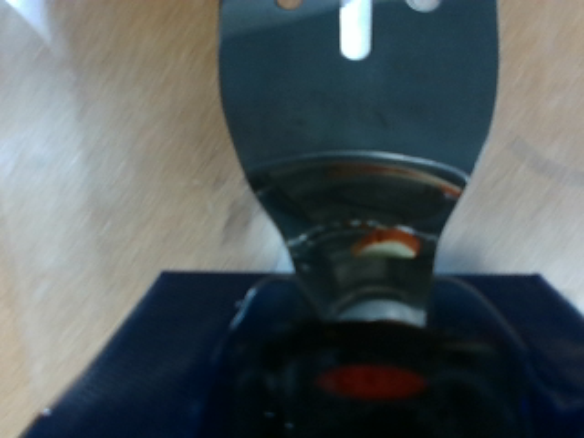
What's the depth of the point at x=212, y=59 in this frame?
Roughly 243 mm
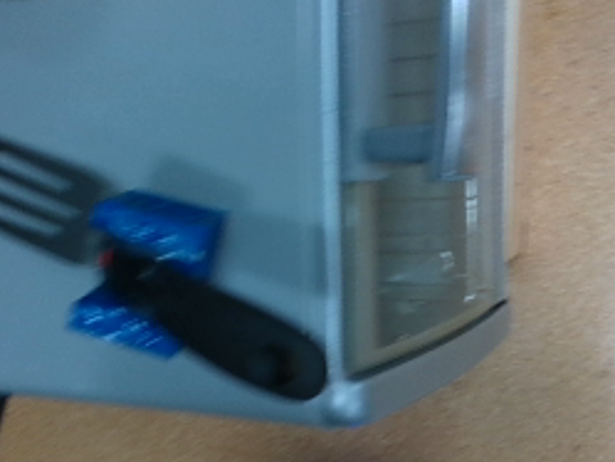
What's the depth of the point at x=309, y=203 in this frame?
Roughly 290 mm
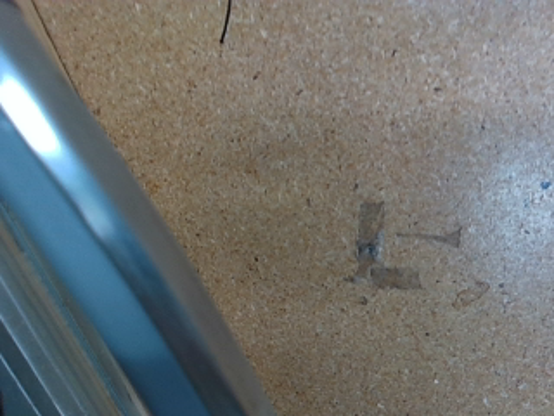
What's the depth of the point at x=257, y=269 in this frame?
Roughly 276 mm
